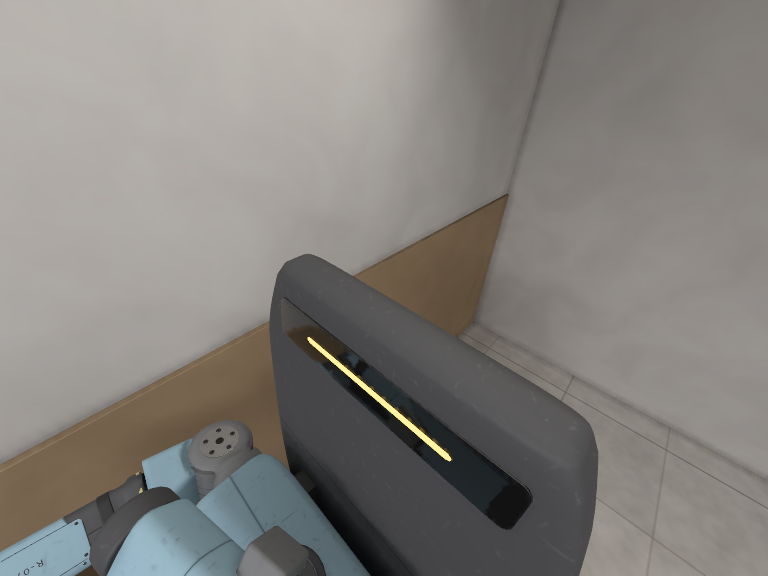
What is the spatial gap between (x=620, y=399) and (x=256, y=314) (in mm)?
2503

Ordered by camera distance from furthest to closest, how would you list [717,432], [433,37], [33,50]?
[717,432]
[433,37]
[33,50]

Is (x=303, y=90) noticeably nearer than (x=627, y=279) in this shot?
Yes

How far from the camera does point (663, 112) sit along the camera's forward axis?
142.7cm

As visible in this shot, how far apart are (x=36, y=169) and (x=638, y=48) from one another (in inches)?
85.13

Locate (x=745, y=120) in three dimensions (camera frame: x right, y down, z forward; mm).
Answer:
(1526, -707, 1277)

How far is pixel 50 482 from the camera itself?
69.4cm

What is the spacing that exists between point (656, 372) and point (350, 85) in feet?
7.813

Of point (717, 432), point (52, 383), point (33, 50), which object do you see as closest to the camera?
point (33, 50)

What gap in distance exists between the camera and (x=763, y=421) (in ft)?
5.438

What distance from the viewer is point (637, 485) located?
1.714 metres

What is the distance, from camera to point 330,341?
0.327 m

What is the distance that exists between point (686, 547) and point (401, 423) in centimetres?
223.2

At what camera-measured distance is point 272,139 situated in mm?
755

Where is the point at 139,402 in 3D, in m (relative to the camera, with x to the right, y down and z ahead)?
(-0.622, 0.291, 0.769)

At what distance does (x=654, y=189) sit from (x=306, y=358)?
1994 mm

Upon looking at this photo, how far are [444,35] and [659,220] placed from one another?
57.55 inches

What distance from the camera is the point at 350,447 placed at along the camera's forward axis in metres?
0.379

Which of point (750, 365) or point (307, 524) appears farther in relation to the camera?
point (750, 365)

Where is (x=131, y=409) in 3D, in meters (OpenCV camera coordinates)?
(-0.636, 0.306, 0.762)

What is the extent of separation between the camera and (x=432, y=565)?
13.18 inches

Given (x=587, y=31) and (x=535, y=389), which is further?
(x=587, y=31)

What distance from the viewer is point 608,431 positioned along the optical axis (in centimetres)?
196.6
